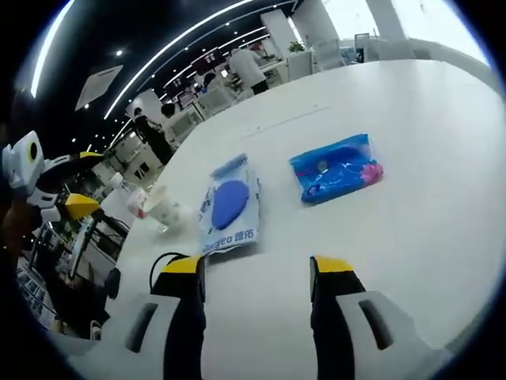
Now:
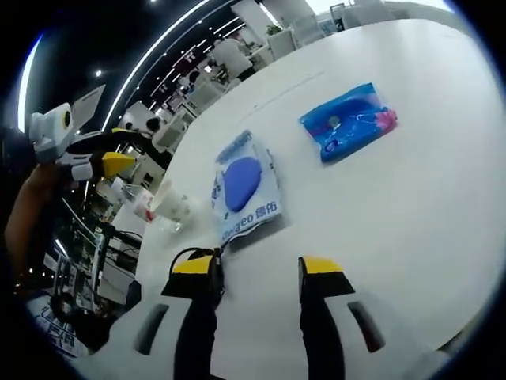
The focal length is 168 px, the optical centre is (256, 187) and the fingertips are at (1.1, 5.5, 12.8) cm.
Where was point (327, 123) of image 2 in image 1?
[316, 167]
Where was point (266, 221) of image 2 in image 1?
[242, 245]
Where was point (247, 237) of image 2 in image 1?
[224, 254]
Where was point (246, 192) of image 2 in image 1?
[230, 214]
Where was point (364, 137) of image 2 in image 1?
[345, 186]
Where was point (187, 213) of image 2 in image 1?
[176, 219]
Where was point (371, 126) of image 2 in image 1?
[356, 177]
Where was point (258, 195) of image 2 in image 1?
[240, 219]
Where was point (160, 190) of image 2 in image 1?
[154, 192]
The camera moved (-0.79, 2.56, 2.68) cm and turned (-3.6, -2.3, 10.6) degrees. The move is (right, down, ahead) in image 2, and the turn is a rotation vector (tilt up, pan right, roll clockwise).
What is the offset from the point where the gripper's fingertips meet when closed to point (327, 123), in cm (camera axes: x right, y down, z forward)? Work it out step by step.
In image 1: (316, 167)
Lens distortion: too large to triangulate
Depth ≈ 20.0 cm
Right of the camera ≈ 9.7 cm
Down from the camera ≈ -8.5 cm
From the fingertips = (right, down, depth) - fingertips = (9.7, -8.5, 20.0) - (1.1, 5.5, 12.8) = (8.6, -14.0, 7.2) cm
Is that point where the fingertips would close? no
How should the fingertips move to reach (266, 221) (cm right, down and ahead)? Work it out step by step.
In image 1: (242, 245)
Lens distortion: too large to triangulate
Depth ≈ 19.0 cm
Right of the camera = (x - centre x) · depth / focal length = (266 - 256) · 19.0 / 168 = 1.1 cm
Down from the camera = (y - centre y) · depth / focal length = (221 - 187) · 19.0 / 168 = 3.8 cm
From the fingertips = (right, down, depth) - fingertips = (1.1, 3.8, 19.0) - (1.1, 5.5, 12.8) = (0.0, -1.7, 6.2) cm
Is that point where the fingertips would close? no
